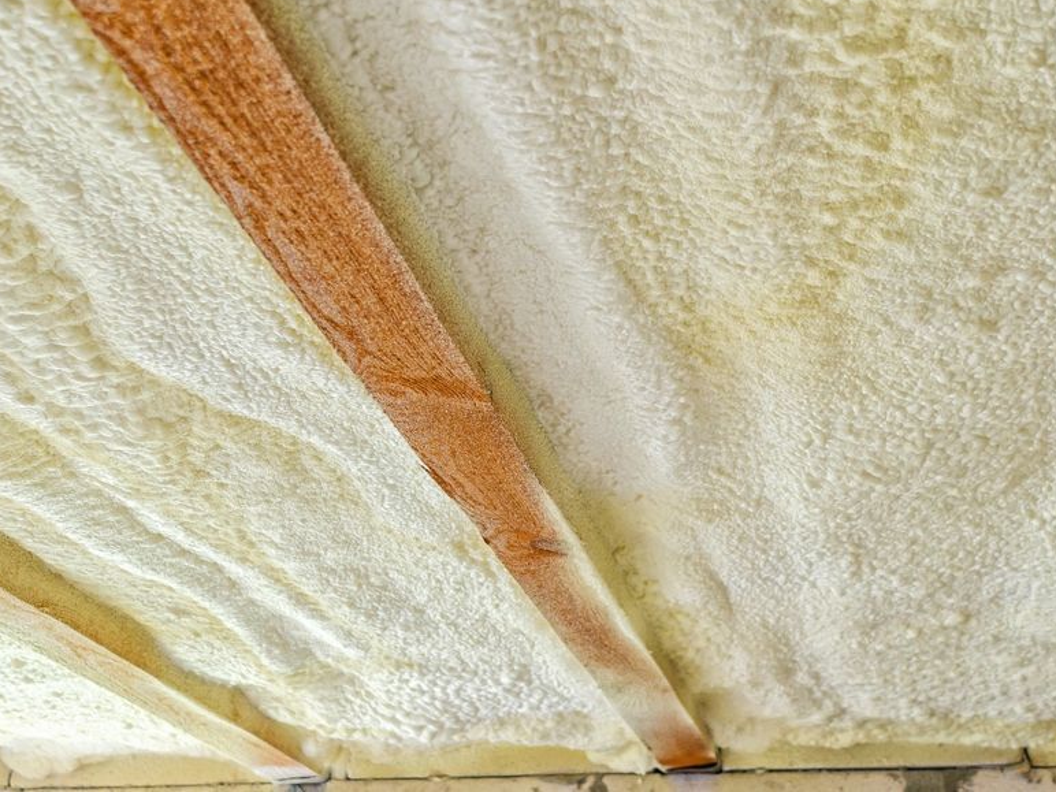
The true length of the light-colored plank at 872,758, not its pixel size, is 0.4 m.
